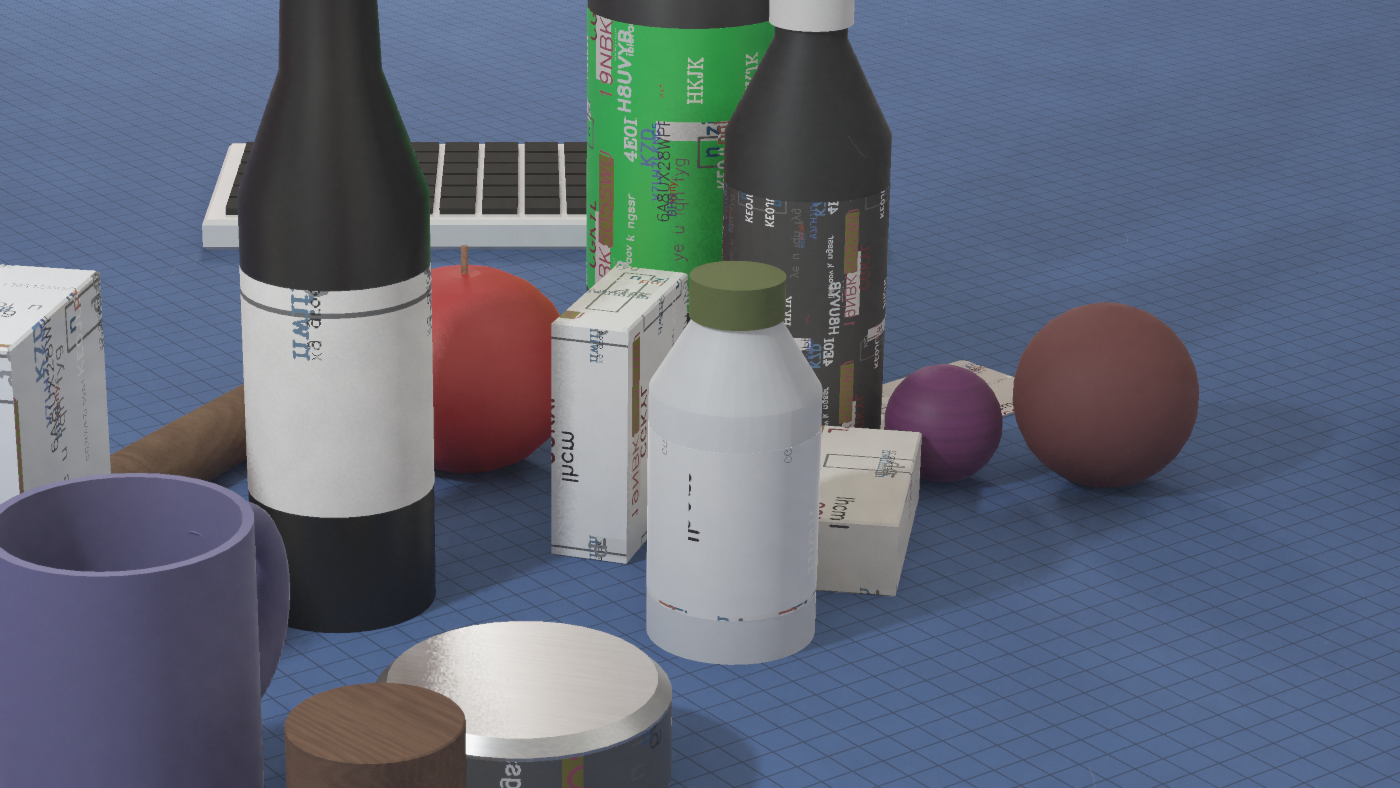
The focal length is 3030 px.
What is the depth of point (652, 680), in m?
0.859
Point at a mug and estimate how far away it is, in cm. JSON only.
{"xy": [137, 636], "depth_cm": 77.8}
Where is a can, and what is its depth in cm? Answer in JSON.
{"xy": [549, 704], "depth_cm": 84.4}
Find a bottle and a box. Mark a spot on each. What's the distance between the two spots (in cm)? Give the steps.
Bottle: at (733, 476), depth: about 92.9 cm
Box: at (608, 408), depth: about 100.6 cm
Gap in the image plane: about 4.6 cm
Depth gap = 100.6 - 92.9 = 7.7 cm
Distance = sqrt(gap in the image plane^2 + depth gap^2) = sqrt(4.6^2 + 7.7^2) = 9.0 cm
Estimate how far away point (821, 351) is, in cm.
108.4
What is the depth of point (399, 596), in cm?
97.3
